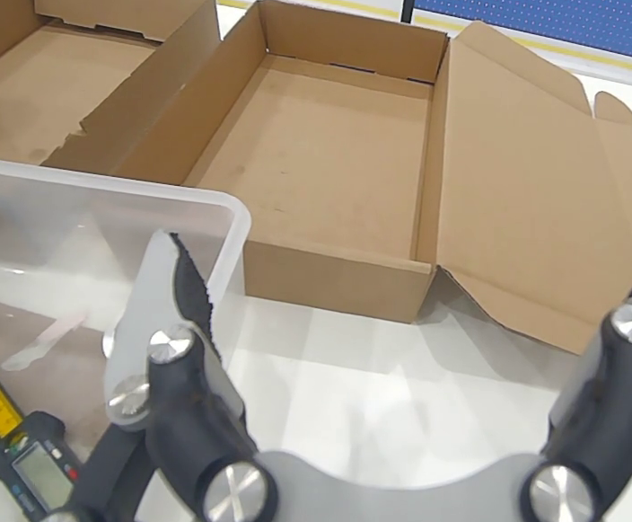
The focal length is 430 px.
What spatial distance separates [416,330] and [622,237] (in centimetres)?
20.9

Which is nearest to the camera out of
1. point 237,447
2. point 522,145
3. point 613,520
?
point 237,447

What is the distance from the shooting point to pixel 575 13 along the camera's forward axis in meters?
1.872

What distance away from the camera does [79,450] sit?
0.266 meters

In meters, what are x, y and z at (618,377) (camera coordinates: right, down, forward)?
(0.051, 0.021, 0.067)

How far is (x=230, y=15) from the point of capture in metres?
0.552

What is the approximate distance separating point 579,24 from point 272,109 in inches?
91.24

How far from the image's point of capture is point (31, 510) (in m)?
0.237

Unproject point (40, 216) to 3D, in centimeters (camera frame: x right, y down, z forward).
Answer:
(-16.1, -2.7, 28.3)

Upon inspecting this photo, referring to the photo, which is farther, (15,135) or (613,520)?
(15,135)

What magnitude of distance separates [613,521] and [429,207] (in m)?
0.230

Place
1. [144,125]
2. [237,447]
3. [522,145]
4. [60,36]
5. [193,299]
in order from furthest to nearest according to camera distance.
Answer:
[60,36]
[144,125]
[522,145]
[193,299]
[237,447]

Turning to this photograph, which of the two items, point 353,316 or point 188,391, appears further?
point 353,316

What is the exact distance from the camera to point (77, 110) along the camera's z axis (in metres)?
0.432

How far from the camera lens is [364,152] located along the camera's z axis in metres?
0.406

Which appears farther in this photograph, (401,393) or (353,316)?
(353,316)

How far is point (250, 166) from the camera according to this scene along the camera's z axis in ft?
1.292

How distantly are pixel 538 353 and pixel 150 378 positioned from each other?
0.921ft

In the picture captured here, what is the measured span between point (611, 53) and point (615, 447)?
2720 millimetres

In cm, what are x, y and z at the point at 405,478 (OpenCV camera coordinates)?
(5.1, 12.4, 25.3)

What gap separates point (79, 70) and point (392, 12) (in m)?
2.171

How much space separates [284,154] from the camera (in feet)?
1.321

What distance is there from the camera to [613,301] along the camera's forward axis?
0.943ft
